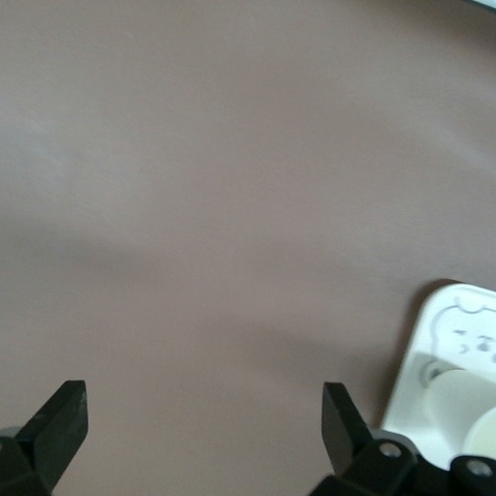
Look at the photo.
Would the hand remain short of the cup following a 10 in forward move along its axis?
No.
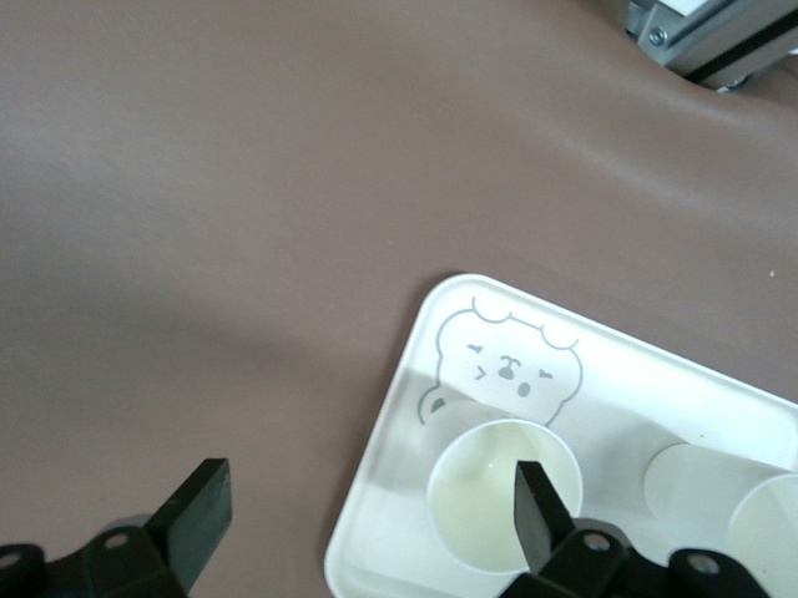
Would the hand remain short of the tray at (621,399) following a 12 in forward move along its axis?
No.
